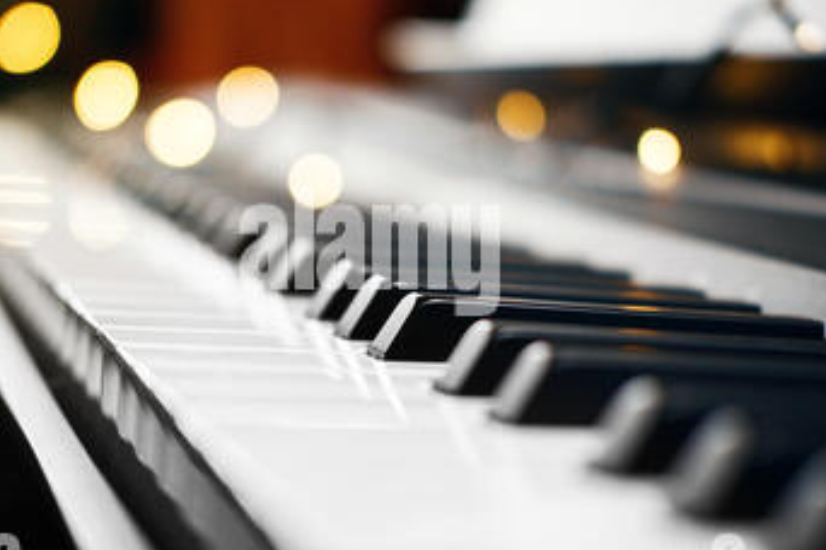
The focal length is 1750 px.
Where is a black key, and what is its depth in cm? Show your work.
Pixel: (457, 314)
Edges: (385, 324), (819, 324)
Size in pixels = 819 - 385 = 434 px
Actual size ≈ 8.0 cm
Distance from the camera = focal length * actual size / size in pixels = 1750 * 8.0 / 434 = 32.3 cm
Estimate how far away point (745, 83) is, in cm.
44.3
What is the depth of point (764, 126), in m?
0.439
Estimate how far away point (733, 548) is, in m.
0.252
